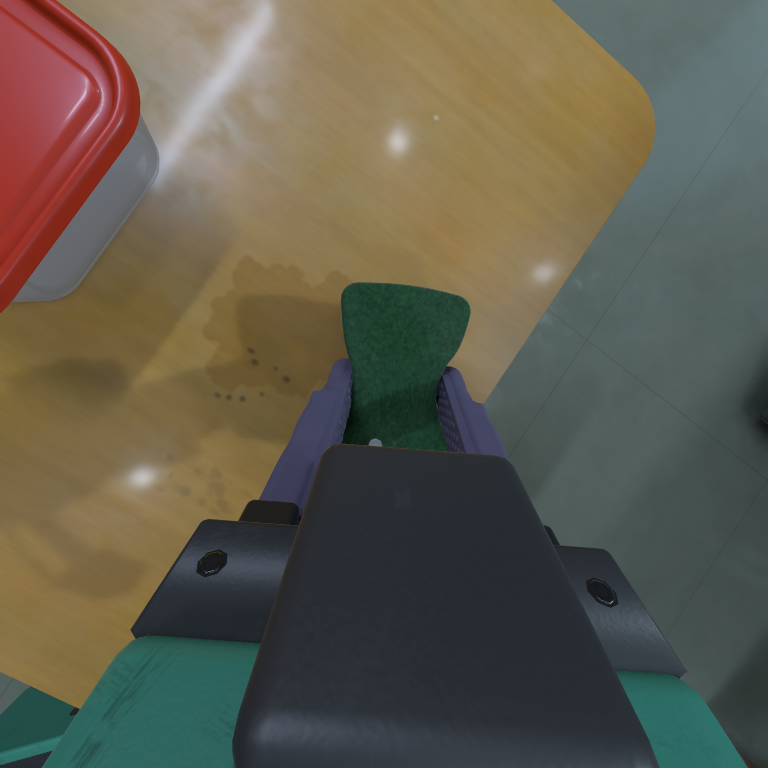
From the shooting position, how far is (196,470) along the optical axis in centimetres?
21.4

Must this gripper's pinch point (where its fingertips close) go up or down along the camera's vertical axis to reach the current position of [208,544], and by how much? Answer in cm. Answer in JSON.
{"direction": "down", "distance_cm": 3.3}

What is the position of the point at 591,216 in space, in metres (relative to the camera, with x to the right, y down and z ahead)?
(0.157, -0.127, 0.235)

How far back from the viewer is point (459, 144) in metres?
0.22

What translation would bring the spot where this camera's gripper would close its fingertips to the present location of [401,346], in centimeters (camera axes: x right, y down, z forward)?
(0.2, -1.4, -1.9)

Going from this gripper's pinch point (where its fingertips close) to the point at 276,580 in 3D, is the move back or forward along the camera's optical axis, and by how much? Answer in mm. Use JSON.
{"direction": "back", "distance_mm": 117}

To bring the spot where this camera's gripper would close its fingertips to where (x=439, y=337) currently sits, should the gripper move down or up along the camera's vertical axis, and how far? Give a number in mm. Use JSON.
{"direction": "up", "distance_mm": 19}

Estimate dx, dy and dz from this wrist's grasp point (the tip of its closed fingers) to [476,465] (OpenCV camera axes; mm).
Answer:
(8, 17, -121)

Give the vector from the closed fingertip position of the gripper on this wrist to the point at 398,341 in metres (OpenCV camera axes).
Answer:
(0.000, -0.016, -0.020)

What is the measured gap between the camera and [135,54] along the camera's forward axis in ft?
0.65

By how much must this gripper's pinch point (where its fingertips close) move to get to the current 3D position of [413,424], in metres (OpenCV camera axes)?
(0.008, 0.024, -0.015)

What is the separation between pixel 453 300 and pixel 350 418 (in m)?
0.07

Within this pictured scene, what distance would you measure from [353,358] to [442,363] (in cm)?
4.3

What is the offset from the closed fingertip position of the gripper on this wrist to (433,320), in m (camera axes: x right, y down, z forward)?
(0.017, -0.027, -0.018)

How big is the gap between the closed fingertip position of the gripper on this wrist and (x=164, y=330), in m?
0.16

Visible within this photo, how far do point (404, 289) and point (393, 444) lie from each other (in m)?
0.07

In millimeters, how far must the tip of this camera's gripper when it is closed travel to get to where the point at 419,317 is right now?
35

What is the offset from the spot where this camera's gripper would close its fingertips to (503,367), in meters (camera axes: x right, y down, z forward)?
(0.083, -0.008, 0.065)

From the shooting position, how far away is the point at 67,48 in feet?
0.49

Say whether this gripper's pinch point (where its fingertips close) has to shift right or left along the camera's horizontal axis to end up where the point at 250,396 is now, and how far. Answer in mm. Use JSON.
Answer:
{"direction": "left", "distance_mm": 99}
